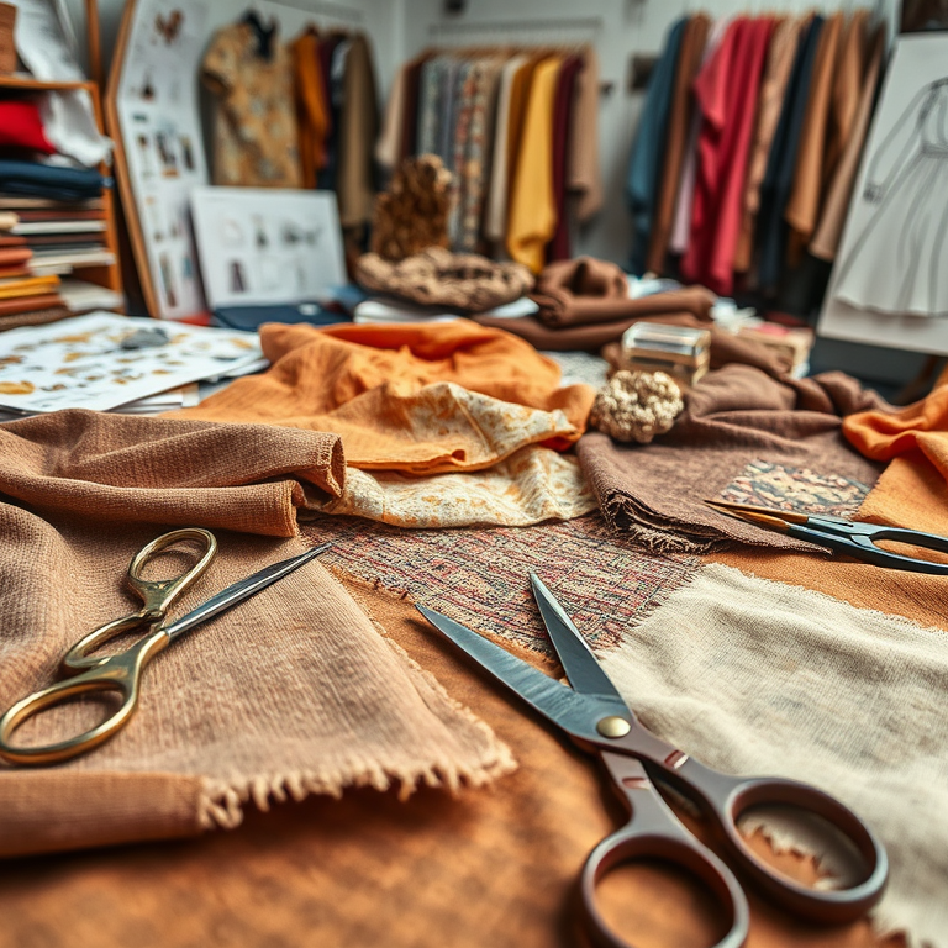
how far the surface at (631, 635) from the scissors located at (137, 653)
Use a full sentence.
From the surface at (631, 635) to the scissors located at (137, 653) it is 252 mm.
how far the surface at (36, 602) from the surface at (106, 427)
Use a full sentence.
From the surface at (36, 602) to the surface at (106, 427) it is 169 mm.
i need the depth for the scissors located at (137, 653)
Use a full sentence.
The range from the camera to the scissors located at (137, 653) is 418 mm.
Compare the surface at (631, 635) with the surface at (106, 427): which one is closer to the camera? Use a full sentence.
Between the surface at (631, 635) and the surface at (106, 427), the one closer to the camera is the surface at (631, 635).
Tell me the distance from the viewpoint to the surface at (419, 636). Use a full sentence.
The distance between the lens and the surface at (419, 636) is 473 mm.
